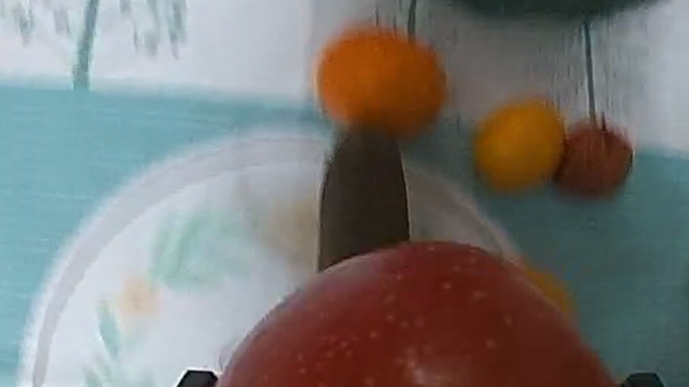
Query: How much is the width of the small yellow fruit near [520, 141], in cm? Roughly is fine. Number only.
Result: 4
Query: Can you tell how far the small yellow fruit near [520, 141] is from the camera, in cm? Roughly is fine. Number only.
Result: 25
